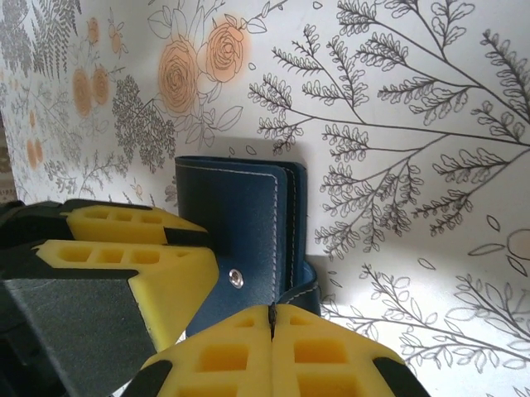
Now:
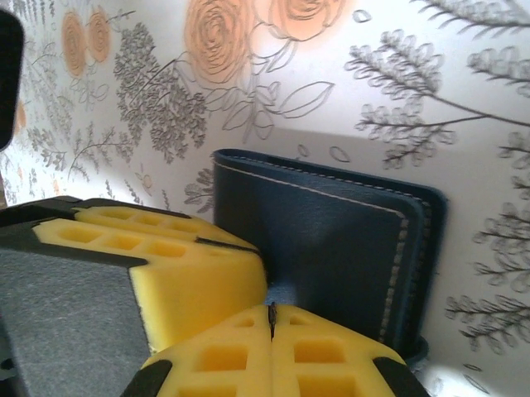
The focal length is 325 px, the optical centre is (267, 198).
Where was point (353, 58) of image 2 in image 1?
[251, 90]
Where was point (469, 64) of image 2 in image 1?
[303, 90]
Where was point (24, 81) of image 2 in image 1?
[41, 124]
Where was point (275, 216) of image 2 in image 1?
[212, 192]
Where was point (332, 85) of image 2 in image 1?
[242, 108]
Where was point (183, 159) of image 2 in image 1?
[162, 168]
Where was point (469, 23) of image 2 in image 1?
[299, 68]
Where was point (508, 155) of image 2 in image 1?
[326, 138]
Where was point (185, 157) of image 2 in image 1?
[163, 167]
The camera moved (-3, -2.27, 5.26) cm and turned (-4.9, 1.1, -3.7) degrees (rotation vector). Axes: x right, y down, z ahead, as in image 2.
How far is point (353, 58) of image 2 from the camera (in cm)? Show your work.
Match in image 1: (251, 90)
Lens distortion: small
With the camera's turn undone = (251, 90) rotated by (4.9, -1.1, 3.7) degrees = (252, 57)
Parallax in x = 252 - 353 = -101 px
Pixels from centre = 252 - 267 = -15 px
Depth = (focal length × move right - pixels from centre × move ahead) / parallax = (325 × (-3) - (-15) × 5.26) / (-101) = (-975 - (-78.9)) / (-101) = -896.1 / (-101) = 8.9 cm
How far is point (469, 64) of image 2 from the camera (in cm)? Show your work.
Match in image 1: (303, 90)
Lens distortion: small
With the camera's turn undone = (303, 90) rotated by (4.9, -1.1, 3.7) degrees = (306, 61)
Parallax in x = 306 - 469 = -163 px
Pixels from centre = 306 - 267 = 39 px
Depth = (focal length × move right - pixels from centre × move ahead) / parallax = (325 × (-3) - 39 × 5.26) / (-163) = (-975 - 205.14) / (-163) = -1180.14 / (-163) = 7.2 cm
